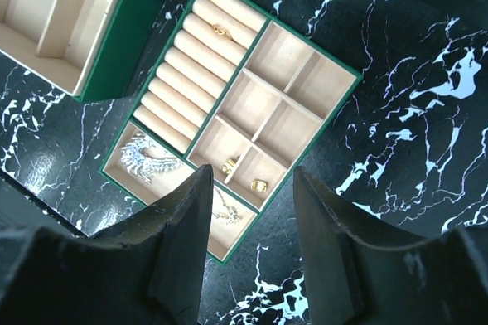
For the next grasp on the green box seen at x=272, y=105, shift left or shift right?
right
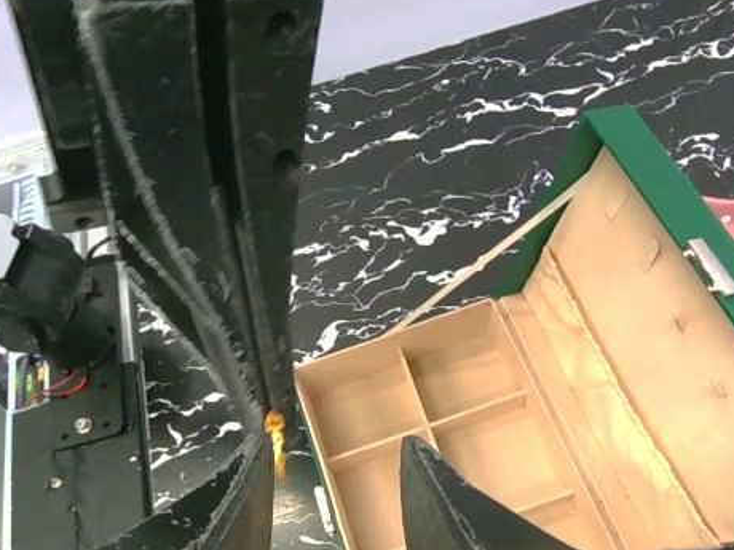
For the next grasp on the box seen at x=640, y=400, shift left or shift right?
right
